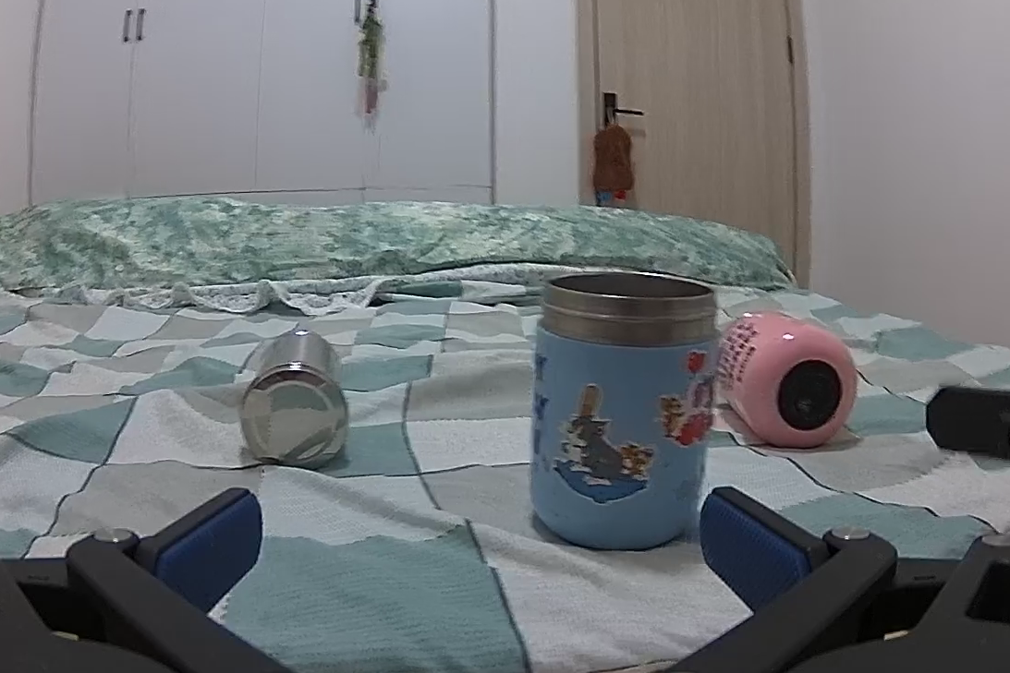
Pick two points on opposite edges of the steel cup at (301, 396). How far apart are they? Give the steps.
Physical size ≈ 6.1 cm
Edges: (239, 402), (343, 393)
Size in the image = sqrt((343 - 239)^2 + (402 - 393)^2) = 104 px
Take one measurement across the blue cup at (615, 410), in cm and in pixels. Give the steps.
Physical size ≈ 7.7 cm
Edges: (532, 407), (712, 414)
Size in the image = sqrt((712 - 532)^2 + (414 - 407)^2) = 180 px
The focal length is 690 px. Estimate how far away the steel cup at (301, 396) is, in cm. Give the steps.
Distance from the camera = focal length * physical size / size in the image = 690 * 6.1 / 104 = 40.5 cm
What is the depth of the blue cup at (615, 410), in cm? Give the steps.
Distance from the camera = focal length * physical size / size in the image = 690 * 7.7 / 180 = 29.5 cm
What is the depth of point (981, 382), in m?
0.495
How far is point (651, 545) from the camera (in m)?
0.284
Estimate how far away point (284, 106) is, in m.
2.215
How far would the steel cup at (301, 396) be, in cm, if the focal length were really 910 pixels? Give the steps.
Distance from the camera = focal length * physical size / size in the image = 910 * 6.1 / 104 = 53.4 cm
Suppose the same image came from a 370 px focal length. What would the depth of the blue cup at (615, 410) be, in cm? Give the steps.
Distance from the camera = focal length * physical size / size in the image = 370 * 7.7 / 180 = 15.8 cm
